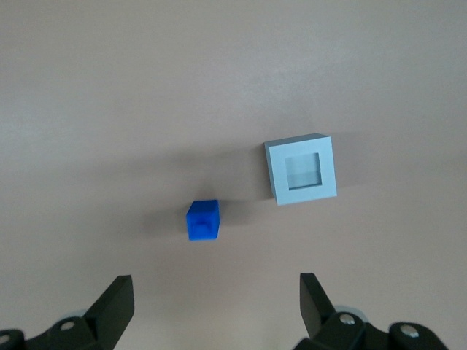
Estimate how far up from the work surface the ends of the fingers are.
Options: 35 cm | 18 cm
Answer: 35 cm
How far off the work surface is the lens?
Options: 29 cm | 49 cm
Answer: 49 cm
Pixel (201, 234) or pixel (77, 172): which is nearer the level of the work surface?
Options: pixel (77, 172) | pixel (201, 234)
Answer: pixel (77, 172)
